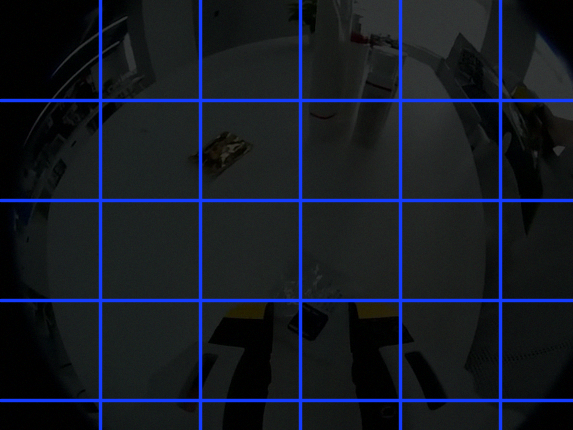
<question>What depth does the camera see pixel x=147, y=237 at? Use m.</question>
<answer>0.141 m</answer>
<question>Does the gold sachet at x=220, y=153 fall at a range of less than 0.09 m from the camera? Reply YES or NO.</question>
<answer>NO</answer>
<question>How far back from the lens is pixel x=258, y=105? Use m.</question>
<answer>0.255 m</answer>
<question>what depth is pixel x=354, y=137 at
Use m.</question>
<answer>0.214 m</answer>
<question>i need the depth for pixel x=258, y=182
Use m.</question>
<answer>0.176 m</answer>
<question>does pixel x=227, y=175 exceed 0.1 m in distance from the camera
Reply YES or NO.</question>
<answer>YES</answer>
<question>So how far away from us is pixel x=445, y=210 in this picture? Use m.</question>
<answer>0.171 m</answer>
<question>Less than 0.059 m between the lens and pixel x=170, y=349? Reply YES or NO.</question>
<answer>NO</answer>
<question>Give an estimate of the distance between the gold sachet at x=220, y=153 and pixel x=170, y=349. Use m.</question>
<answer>0.208 m</answer>
